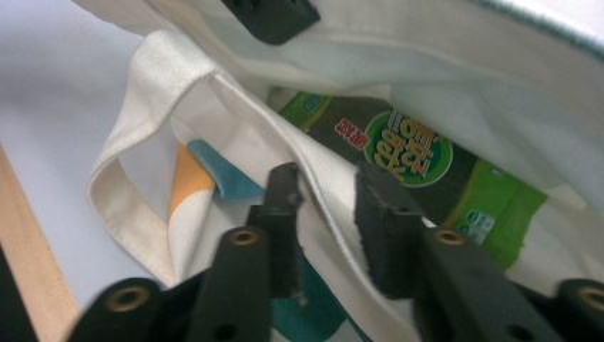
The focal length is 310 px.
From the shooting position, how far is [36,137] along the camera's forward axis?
213 mm

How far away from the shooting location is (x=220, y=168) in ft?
0.547

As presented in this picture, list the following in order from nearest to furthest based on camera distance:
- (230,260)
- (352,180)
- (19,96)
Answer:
(230,260) < (352,180) < (19,96)

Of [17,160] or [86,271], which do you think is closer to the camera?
[86,271]

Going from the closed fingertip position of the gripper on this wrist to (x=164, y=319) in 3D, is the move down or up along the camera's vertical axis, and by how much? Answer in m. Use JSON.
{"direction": "down", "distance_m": 0.019}

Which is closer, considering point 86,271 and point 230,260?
point 230,260

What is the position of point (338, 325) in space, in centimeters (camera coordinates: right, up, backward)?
(1.8, -7.2, -14.5)

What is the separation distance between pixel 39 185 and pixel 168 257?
0.353 ft

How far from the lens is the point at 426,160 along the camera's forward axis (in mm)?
171

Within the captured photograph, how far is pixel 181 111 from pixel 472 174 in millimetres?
153

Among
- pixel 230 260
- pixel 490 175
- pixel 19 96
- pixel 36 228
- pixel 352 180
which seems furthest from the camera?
pixel 19 96

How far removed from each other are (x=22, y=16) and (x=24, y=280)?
0.225 m

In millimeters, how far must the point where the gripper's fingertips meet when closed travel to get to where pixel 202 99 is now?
68

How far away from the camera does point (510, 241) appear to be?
0.508 ft

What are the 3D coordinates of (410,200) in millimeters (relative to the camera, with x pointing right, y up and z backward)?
(29, -7, -81)

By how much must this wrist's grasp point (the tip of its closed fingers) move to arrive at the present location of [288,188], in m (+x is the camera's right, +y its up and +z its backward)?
(-0.012, 0.003, 0.024)

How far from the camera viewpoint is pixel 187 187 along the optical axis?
167mm

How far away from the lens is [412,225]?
0.245ft

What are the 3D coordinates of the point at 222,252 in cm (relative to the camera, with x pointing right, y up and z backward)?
(-1.6, -1.7, -6.5)

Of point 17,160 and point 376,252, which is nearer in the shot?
point 376,252

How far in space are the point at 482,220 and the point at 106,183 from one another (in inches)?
7.96

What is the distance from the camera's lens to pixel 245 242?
0.225ft

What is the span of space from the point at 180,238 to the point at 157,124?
2.76 inches

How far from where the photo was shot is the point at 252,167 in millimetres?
138

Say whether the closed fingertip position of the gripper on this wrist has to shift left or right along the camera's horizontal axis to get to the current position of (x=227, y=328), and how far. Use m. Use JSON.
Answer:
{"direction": "left", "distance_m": 0.021}

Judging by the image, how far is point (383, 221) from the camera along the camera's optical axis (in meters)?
0.077

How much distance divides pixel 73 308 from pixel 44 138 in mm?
119
